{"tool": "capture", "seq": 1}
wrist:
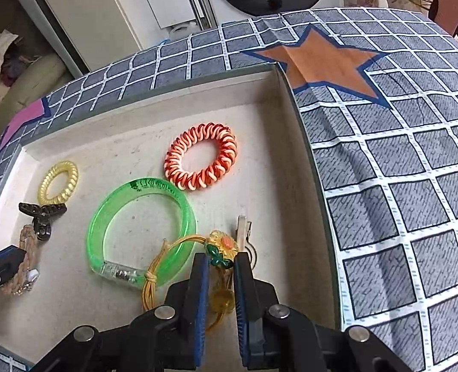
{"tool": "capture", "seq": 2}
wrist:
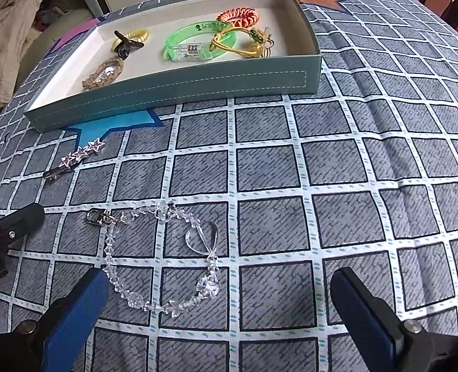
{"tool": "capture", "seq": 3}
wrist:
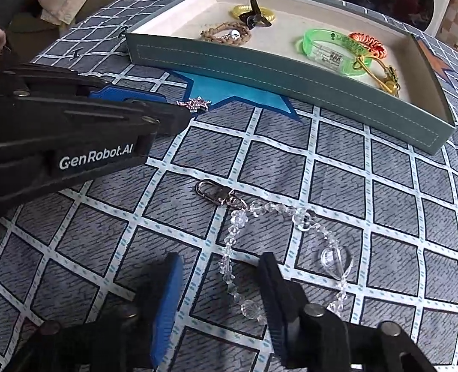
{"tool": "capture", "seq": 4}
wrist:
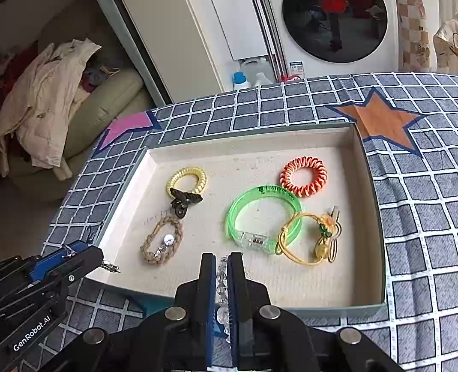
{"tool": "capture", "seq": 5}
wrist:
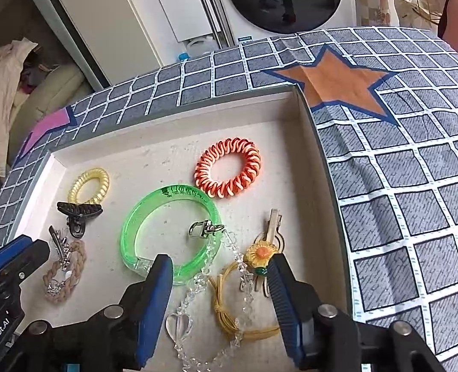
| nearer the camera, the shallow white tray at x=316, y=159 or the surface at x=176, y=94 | the shallow white tray at x=316, y=159 |
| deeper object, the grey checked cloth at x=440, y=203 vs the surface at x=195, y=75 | the surface at x=195, y=75 |
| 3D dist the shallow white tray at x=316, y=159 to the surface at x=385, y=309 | 0.106 m |
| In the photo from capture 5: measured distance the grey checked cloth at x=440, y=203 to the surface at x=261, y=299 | 0.147 m |
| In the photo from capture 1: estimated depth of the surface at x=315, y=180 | 0.124 m |
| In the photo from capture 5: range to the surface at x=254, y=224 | 0.177 m |
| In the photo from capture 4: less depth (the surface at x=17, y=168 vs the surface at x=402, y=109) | the surface at x=402, y=109 |
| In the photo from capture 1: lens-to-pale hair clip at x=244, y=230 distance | 0.146 m |
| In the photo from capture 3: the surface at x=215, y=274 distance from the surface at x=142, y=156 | 0.067 m |
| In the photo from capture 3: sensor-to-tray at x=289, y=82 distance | 0.185 m |
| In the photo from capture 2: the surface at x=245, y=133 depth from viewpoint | 0.181 m |
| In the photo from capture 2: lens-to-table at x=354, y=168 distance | 0.151 m |
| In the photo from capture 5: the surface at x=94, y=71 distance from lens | 0.947 m |
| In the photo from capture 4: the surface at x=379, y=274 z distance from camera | 0.175 m |
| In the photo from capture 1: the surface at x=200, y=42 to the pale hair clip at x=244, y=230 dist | 0.268 m |
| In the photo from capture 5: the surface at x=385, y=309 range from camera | 0.121 m |
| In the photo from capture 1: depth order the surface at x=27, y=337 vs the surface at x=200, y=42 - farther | the surface at x=200, y=42 |
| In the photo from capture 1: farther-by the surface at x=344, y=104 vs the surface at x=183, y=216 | 0.039 m |
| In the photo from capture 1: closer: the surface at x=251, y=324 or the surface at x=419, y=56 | the surface at x=251, y=324 |
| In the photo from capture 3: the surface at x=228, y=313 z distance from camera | 0.114 m |
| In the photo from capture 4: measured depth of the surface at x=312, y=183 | 0.267 m |
